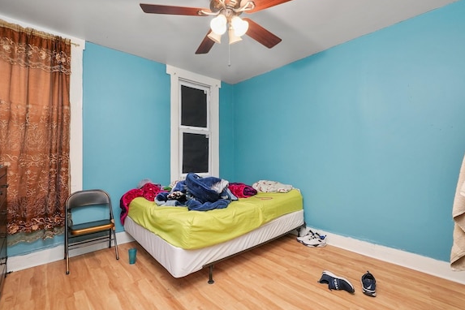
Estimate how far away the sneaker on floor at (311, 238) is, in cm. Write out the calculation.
Endpoints: (298, 236), (324, 246)
Physical size: about 36.4 cm
Size in the image = sqrt((324 - 298)^2 + (246 - 236)^2) = 28 px
Focal length: about 200 px
Depth = focal length * physical size / size in the image = 200 * 36.4 / 28 = 260.0 cm
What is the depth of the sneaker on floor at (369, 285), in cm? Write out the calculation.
Endpoints: (368, 270), (368, 296)
Physical size: about 20.6 cm
Size in the image = 296 - 270 = 26 px
Depth = focal length * physical size / size in the image = 200 * 20.6 / 26 = 158.5 cm
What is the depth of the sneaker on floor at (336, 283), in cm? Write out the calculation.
Endpoints: (320, 276), (355, 291)
Physical size: about 31.4 cm
Size in the image = sqrt((355 - 320)^2 + (291 - 276)^2) = 38 px
Depth = focal length * physical size / size in the image = 200 * 31.4 / 38 = 165.3 cm
